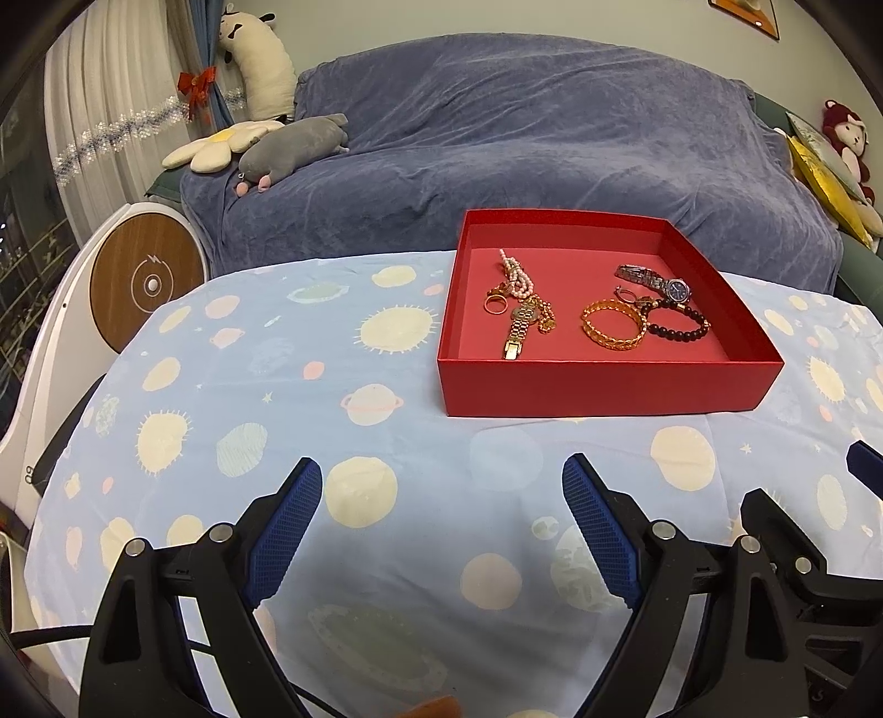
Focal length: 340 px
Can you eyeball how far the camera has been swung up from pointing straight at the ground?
47°
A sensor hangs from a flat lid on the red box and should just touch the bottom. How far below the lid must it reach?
47 mm
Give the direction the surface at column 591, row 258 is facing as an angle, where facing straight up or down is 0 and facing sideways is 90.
4°
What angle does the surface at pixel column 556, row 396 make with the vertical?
0°
